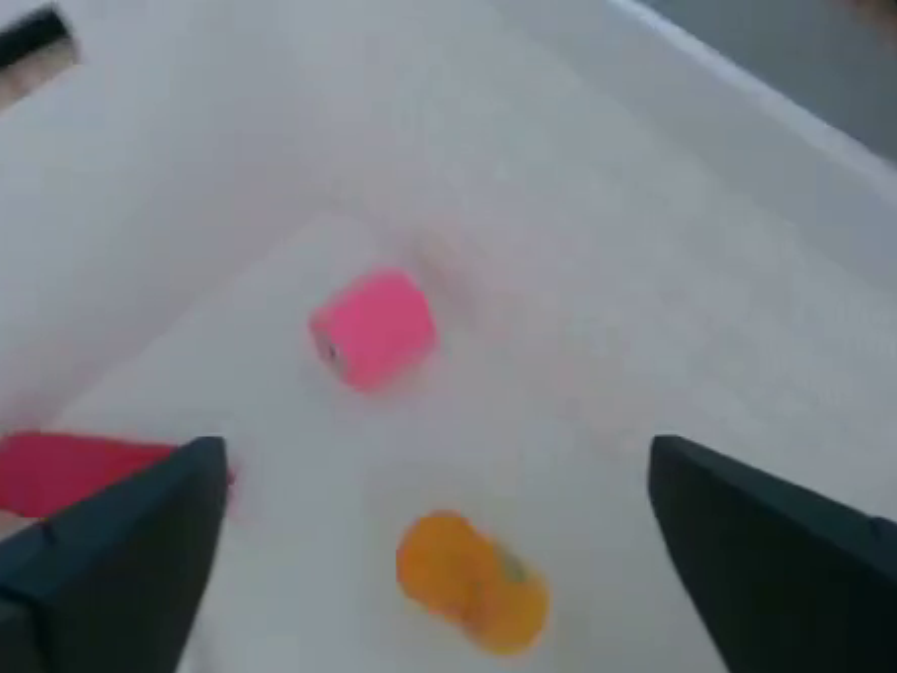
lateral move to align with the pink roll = Left by 2.2cm.
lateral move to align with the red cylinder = Left by 18.0cm.
